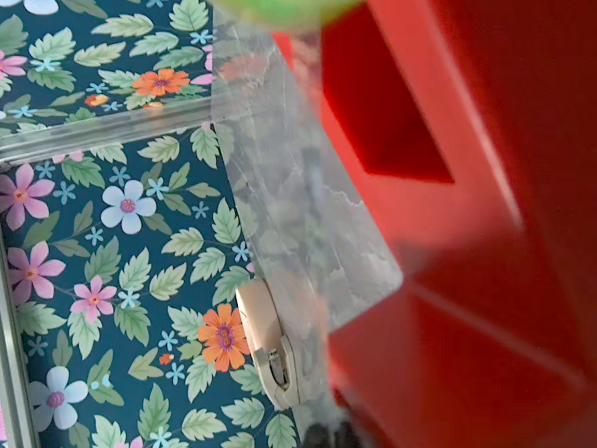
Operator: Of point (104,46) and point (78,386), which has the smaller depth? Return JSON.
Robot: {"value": "point (104,46)"}
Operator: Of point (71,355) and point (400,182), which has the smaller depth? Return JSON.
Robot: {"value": "point (400,182)"}
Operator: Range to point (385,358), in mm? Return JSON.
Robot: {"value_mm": 82}
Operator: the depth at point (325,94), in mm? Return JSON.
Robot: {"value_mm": 84}
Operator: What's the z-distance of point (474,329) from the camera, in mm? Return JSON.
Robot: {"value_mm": 77}
